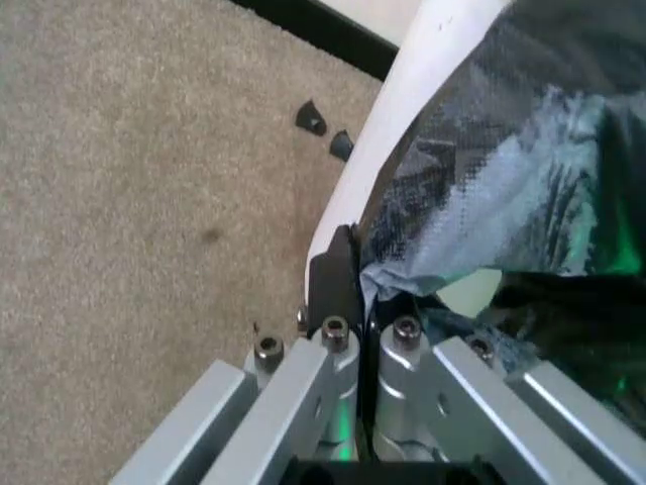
Now determine: the surface at 8,225 or the surface at 228,202, which is farther from the camera?
=> The surface at 228,202
how far away is the surface at 127,291 from the camera in this shot
In centimeters, please.
=> Approx. 25.9cm
Distance of the surface at 117,345 from the lens (centimeters)?
=> Approx. 24.0cm
I'm checking: the surface at 300,85 further than 30cm from the camera?
=> Yes
